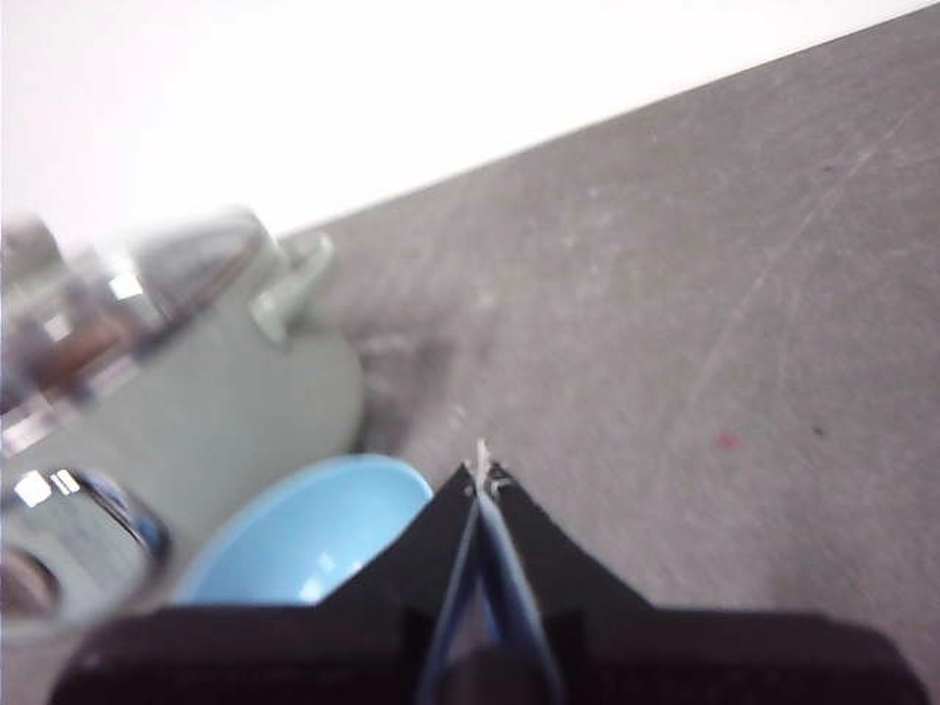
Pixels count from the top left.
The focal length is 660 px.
Operator: How far does the arm still need to advance before the fingertips are even with the blue plate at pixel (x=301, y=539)?
Options: 20.3 cm | 43.0 cm | 29.6 cm | 13.9 cm
Robot: 13.9 cm
Operator: Which way and how far, horizontally and vertically, to line the fingers up with the blue plate?
Options: left 8.3 cm / up 12.0 cm | left 8.3 cm / down 12.0 cm | right 8.3 cm / up 12.0 cm | right 8.3 cm / down 12.0 cm
Robot: left 8.3 cm / down 12.0 cm
